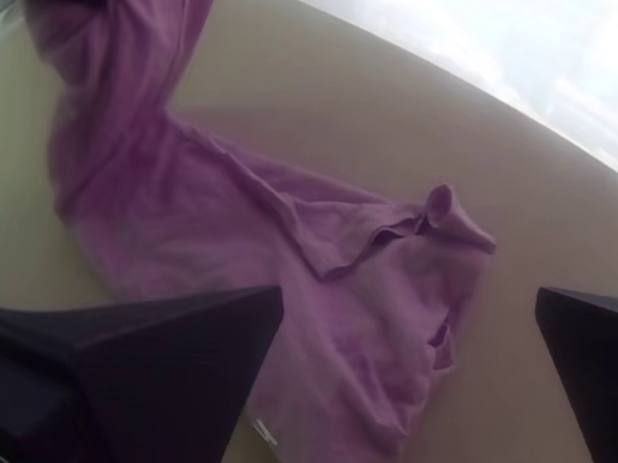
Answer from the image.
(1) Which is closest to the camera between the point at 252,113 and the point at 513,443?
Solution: The point at 513,443 is in front.
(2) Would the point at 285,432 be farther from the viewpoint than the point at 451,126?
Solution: No
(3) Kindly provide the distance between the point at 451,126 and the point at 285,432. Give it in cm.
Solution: Around 28.7 cm, point to point.
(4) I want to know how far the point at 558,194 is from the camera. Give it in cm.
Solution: 30.3 cm from the camera.
